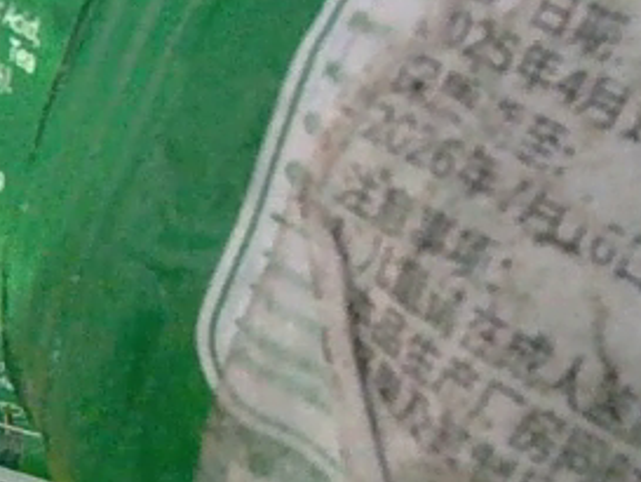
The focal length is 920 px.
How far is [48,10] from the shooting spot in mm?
60

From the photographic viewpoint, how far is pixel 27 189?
0.207ft

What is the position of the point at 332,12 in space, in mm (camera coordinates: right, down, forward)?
(1, -13, 50)

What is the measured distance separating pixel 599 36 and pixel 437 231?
0.013m

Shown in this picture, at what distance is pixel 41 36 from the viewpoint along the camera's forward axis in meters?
0.061

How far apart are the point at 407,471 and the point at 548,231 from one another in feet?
0.049

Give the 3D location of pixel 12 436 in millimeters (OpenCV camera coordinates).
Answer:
(-31, 19, 94)

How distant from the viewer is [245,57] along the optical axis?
0.052m

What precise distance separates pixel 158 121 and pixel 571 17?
2.5 cm

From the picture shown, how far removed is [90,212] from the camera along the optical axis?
58mm

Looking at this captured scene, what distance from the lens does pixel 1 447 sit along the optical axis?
95 mm

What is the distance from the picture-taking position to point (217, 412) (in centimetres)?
5.4

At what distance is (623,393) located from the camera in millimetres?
46

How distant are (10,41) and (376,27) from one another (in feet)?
0.094

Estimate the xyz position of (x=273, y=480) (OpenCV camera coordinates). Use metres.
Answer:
(-0.003, 0.013, 0.054)

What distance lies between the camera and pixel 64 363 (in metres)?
0.061

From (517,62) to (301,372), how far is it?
0.068 ft

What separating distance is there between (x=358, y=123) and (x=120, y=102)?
0.016m
